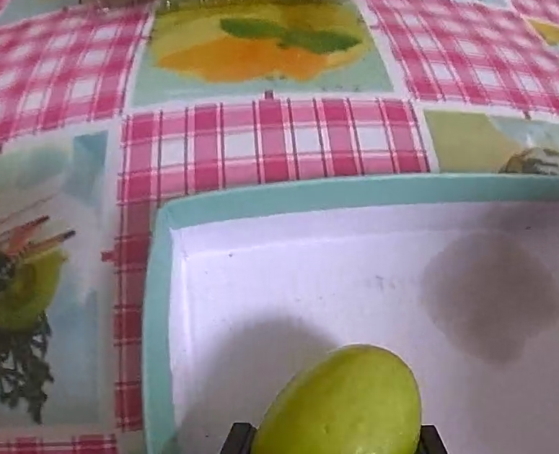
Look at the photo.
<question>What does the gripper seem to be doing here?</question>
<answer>Picking up or placing an object</answer>
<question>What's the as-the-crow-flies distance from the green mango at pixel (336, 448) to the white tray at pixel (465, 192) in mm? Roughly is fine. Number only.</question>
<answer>100</answer>
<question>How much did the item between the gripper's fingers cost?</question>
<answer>The photo can't tell me what it cost.</answer>
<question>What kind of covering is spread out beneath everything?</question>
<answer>It is a tablecloth with pink-and-white checks and printed food pictures.</answer>
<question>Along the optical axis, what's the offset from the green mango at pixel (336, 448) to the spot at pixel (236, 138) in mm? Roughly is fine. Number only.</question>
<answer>91</answer>
